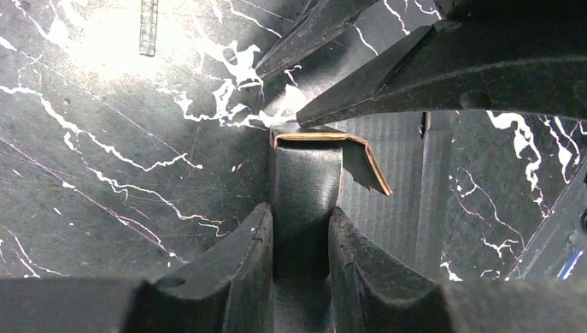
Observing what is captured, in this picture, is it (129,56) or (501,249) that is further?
(501,249)

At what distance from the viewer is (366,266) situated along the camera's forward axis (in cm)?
8.0

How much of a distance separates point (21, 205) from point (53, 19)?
0.082 m

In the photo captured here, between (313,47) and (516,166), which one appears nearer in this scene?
(313,47)

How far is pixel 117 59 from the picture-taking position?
16.9cm

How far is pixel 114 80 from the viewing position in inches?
6.70

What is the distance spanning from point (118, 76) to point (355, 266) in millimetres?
144

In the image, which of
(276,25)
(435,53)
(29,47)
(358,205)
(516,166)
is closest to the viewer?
(435,53)

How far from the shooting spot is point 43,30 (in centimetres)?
15.7

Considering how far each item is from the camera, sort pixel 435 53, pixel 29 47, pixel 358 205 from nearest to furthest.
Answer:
pixel 435 53 → pixel 29 47 → pixel 358 205

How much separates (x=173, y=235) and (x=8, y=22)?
116mm

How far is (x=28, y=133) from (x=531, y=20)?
0.636ft

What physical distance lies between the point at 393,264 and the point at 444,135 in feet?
0.635

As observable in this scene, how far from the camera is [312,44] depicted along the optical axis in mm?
131

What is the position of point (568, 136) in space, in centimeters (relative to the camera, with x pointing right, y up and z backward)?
(23.8, 2.6, -30.8)

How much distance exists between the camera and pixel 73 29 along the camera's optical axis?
16.1 cm

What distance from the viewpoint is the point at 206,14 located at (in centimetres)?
18.0

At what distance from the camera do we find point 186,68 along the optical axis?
0.181 metres

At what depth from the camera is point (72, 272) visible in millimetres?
177

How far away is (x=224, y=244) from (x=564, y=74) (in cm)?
9.4

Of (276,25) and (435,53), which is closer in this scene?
(435,53)

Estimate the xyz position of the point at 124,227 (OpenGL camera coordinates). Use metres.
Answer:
(-0.082, -0.030, -0.182)

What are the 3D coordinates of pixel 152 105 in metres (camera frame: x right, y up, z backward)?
(-0.067, 0.029, -0.178)
